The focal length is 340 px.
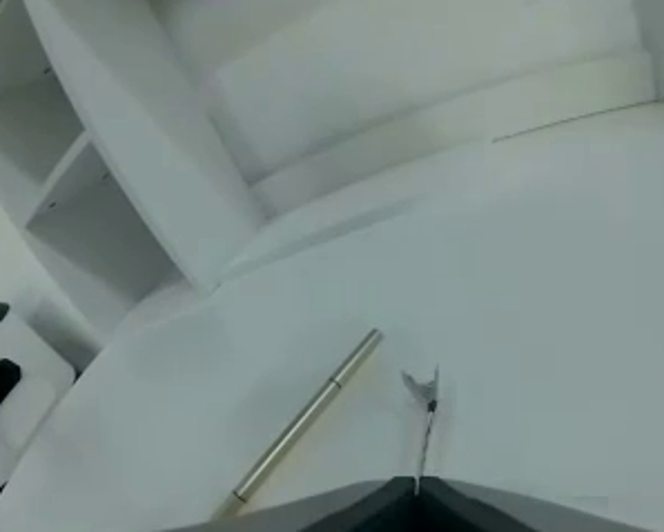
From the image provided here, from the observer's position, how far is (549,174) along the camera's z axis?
0.911ft

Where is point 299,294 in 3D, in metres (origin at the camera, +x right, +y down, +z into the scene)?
(-0.029, 0.026, 0.305)

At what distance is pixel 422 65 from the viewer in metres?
0.459

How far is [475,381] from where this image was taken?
13.4 cm

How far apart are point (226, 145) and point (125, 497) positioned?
1.793ft

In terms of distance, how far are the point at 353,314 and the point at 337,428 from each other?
92 mm

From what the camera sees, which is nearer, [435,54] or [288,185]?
[435,54]

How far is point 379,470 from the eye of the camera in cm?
12.1

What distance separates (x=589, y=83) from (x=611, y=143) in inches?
7.47

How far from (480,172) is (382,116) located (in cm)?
21.6

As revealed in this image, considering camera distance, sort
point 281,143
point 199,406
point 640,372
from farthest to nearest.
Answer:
point 281,143 > point 199,406 > point 640,372

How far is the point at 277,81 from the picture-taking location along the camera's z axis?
532mm

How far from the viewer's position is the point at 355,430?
5.76 inches

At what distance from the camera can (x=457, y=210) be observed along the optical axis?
0.299 metres

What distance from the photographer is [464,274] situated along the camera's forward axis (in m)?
0.208

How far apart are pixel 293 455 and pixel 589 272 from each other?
0.186m

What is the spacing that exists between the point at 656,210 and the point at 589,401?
16.5 cm

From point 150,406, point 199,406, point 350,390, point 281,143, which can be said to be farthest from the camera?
point 281,143

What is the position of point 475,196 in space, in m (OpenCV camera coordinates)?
(0.138, -0.071, 0.309)

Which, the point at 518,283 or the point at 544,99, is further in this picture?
the point at 544,99

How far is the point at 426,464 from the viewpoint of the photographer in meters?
0.113

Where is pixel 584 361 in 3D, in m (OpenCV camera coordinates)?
(0.105, 0.039, 0.111)

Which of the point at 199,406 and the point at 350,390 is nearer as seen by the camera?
the point at 350,390
